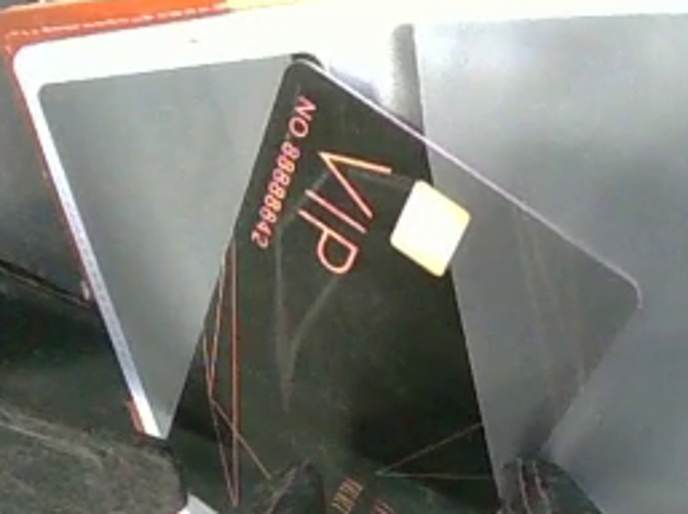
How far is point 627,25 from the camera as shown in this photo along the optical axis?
0.113 metres

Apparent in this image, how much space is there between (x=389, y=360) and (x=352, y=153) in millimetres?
30

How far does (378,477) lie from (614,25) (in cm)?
7.9

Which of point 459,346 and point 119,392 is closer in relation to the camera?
point 459,346

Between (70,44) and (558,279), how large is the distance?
84mm

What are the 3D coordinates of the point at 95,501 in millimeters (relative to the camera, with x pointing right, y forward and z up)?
(-36, 158, -36)

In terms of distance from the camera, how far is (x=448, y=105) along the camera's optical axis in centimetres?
13.0

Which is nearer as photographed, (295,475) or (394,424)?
(295,475)

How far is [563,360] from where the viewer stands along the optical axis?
13.3 centimetres

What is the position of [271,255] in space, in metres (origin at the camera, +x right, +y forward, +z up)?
(-0.010, 0.155, 0.000)

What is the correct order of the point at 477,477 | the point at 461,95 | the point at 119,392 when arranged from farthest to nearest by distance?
the point at 119,392 > the point at 477,477 > the point at 461,95

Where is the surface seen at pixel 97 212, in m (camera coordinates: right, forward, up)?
(-0.039, 0.176, 0.007)

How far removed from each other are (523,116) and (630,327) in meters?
0.028

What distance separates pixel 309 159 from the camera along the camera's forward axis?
145 mm

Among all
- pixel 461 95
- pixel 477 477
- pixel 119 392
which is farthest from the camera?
pixel 119 392

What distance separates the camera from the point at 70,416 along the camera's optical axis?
156 mm

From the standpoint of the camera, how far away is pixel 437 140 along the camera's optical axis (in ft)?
0.434

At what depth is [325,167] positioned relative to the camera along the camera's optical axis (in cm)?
14.4

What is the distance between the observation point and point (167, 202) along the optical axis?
165mm

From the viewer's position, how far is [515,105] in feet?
0.408

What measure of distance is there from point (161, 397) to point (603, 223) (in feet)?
0.307

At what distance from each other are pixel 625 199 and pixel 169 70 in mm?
69

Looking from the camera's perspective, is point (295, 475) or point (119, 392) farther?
point (119, 392)
